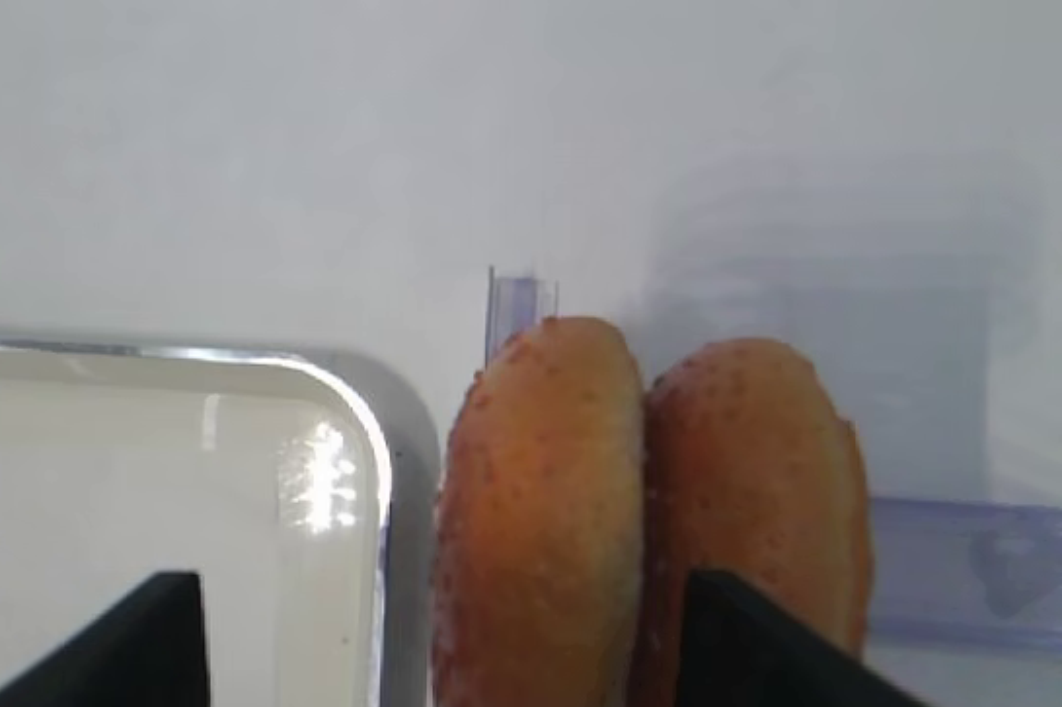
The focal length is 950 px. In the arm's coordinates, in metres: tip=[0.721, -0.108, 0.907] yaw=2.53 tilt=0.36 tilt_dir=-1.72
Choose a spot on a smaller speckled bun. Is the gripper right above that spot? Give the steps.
Smaller speckled bun: at (540, 501)
Spot straight below the gripper: (453, 611)
Offset right in the picture: about 0.013 m
Offset up in the picture: about 0.016 m
Picture right, in the arm's axes = (cos(yaw), sin(yaw)) = (cos(2.53), sin(2.53)) = (-0.819, 0.574)
Picture up, in the arm's axes = (-sin(yaw), cos(yaw)) = (-0.574, -0.819)
Move = offset right * picture right + offset up * picture up = 0.013 * (-0.819, 0.574) + 0.016 * (-0.574, -0.819) = (-0.020, -0.006) m
New position = tip + move = (0.721, -0.108) + (-0.020, -0.006) = (0.701, -0.114) m
Distance to move = sqrt((-0.020)^2 + (-0.006)^2) = 0.021 m
Lined up (within 0.02 m)? 0.021 >= 0.02, so no
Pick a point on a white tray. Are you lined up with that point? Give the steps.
White tray: at (6, 482)
Spot straight below the gripper: (453, 611)
Offset right in the picture: about -0.134 m
Offset up in the picture: about 0.005 m
Picture right, in the arm's axes = (cos(yaw), sin(yaw)) = (cos(2.53), sin(2.53)) = (-0.819, 0.574)
Picture up, in the arm's axes = (-sin(yaw), cos(yaw)) = (-0.574, -0.819)
Move = offset right * picture right + offset up * picture up = -0.134 * (-0.819, 0.574) + 0.005 * (-0.574, -0.819) = (0.107, -0.081) m
New position = tip + move = (0.721, -0.108) + (0.107, -0.081) = (0.828, -0.189) m
Distance to move = sqrt(0.107^2 + (-0.081)^2) = 0.134 m
Lined up (within 0.02 m)? 0.134 >= 0.02, so no
